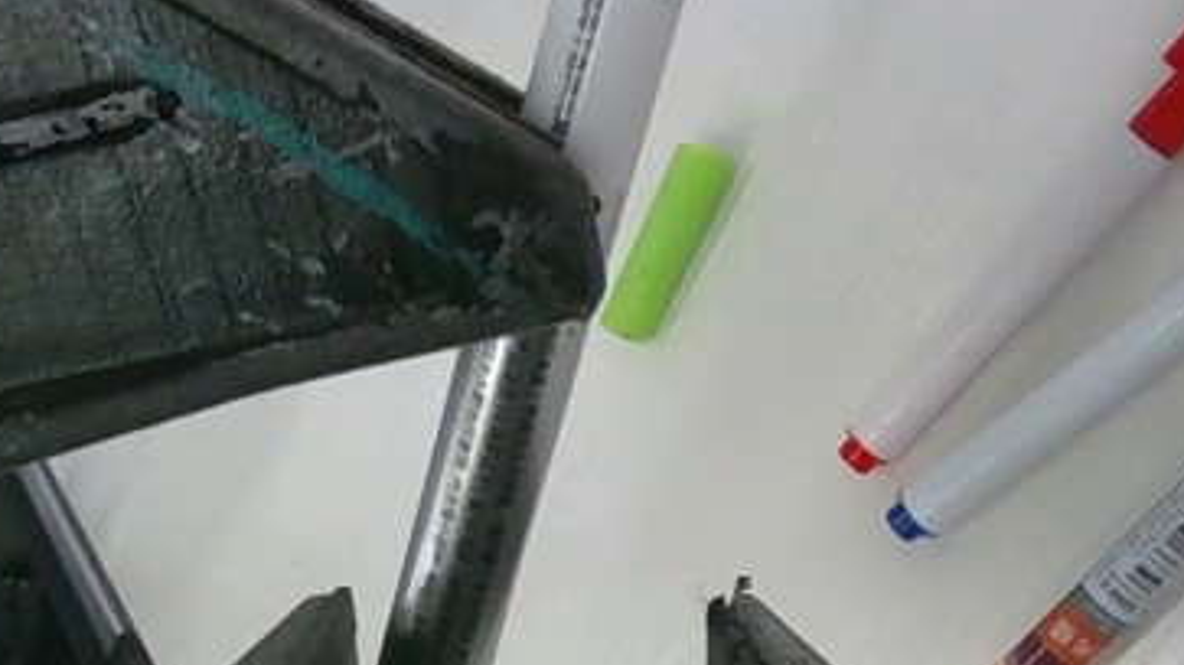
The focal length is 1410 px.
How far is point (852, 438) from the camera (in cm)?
24.8
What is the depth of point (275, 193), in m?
0.108
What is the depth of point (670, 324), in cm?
29.1
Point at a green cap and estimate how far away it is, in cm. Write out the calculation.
Location: (670, 239)
Edges: (620, 337), (715, 147)
Span in the image = √((715 - 620)² + (337 - 147)²) = 212 px
True span ≈ 4.2 cm
Distance from the camera = focal length × true span / span in the image = 1410 × 4.2 / 212 = 27.9 cm
